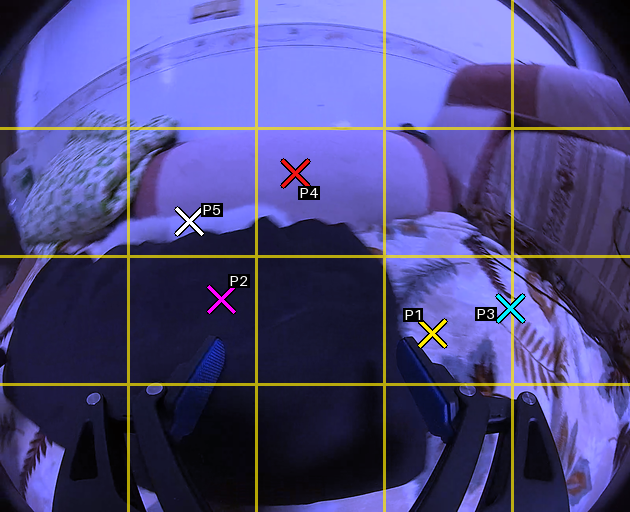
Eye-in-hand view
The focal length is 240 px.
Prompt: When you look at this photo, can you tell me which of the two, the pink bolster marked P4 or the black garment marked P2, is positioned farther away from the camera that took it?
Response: the pink bolster

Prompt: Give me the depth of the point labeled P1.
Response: 25.0 cm

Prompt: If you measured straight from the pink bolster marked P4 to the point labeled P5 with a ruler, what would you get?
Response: 23.8 cm

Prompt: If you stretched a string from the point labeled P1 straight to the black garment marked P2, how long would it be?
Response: 22.9 cm

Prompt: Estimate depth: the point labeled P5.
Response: 34.1 cm

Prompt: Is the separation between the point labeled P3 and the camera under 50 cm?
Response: yes

